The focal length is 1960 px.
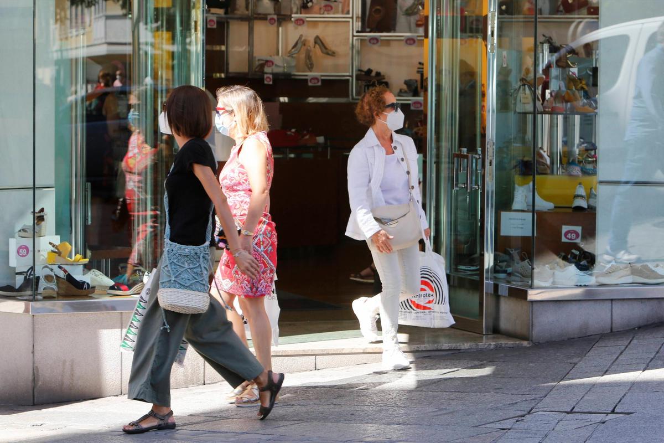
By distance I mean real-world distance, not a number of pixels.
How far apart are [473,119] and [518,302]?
1.57m

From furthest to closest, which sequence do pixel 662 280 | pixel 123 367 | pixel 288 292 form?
pixel 288 292 > pixel 662 280 > pixel 123 367

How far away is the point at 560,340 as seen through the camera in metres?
14.0

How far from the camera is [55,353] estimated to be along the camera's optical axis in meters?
11.9

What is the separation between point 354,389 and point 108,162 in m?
2.48

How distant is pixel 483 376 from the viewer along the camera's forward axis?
12297mm

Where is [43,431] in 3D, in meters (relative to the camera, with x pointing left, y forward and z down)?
(1.50, 10.22, 1.09)

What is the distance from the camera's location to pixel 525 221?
14.5m

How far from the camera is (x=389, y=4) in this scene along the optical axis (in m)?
28.1

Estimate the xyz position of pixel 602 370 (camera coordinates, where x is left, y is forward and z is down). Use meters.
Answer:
(-1.64, 11.89, 0.90)

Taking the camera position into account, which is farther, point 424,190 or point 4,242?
point 424,190

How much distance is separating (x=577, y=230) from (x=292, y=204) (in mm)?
10070

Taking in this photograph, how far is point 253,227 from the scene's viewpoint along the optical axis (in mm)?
10594

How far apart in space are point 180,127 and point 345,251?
15179 millimetres

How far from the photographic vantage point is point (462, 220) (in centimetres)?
1520

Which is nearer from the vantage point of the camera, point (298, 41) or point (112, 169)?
point (112, 169)

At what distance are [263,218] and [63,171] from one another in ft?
8.34

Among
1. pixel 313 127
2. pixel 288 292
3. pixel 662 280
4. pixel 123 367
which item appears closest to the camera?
pixel 123 367

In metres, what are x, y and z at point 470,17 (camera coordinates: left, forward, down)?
(-1.06, 15.02, -1.56)

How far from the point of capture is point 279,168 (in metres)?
24.5

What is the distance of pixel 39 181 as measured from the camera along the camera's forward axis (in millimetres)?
12602

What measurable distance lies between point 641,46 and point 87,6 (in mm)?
4265
